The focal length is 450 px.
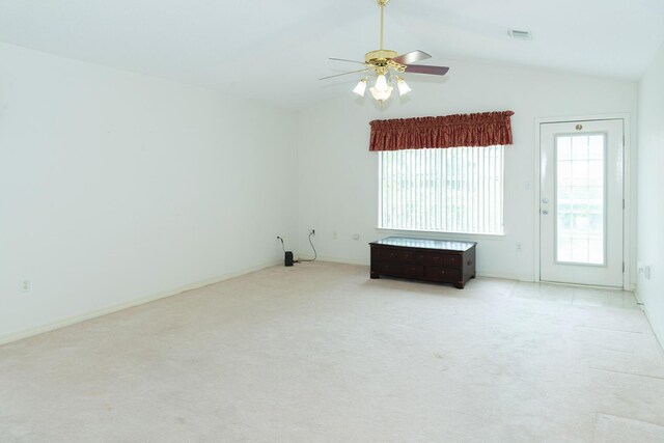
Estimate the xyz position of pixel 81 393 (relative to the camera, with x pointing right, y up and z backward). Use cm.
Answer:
(-158, -108, -282)

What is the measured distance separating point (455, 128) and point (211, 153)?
3307mm

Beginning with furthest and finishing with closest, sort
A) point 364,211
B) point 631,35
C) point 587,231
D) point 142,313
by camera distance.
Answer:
point 364,211 → point 587,231 → point 142,313 → point 631,35

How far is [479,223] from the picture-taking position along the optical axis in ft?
20.3

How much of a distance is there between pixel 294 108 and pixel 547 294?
15.2ft

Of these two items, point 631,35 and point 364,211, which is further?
point 364,211

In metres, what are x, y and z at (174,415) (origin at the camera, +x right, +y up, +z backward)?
(-0.90, -1.11, -2.56)

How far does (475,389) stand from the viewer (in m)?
2.85

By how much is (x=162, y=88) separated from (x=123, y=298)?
2365 millimetres

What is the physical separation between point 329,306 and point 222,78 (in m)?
3.03

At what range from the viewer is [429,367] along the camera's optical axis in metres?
3.19

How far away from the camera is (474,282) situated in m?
5.80

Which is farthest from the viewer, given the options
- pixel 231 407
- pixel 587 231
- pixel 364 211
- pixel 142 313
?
pixel 364 211

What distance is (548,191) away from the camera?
5.68 metres

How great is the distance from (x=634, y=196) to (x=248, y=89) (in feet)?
16.2

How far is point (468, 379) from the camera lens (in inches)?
118

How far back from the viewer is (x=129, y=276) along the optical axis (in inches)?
189

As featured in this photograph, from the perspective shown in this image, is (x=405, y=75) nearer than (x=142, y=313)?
No

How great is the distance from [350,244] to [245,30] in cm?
381

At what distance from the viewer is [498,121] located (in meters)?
5.86

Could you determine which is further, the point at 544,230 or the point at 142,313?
the point at 544,230

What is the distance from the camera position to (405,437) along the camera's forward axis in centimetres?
233

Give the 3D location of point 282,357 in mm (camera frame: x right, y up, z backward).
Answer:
(-374, -1031, -3396)
